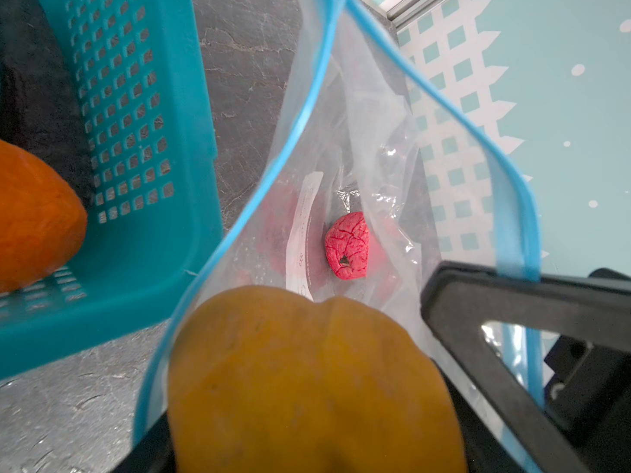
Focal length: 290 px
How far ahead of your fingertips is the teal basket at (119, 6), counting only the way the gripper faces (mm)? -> ~125mm.
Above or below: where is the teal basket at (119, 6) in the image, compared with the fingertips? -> Above.
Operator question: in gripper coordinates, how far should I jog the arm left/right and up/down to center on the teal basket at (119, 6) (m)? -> Left 0.104m, then up 0.110m.
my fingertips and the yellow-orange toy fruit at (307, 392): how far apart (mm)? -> ~36mm.
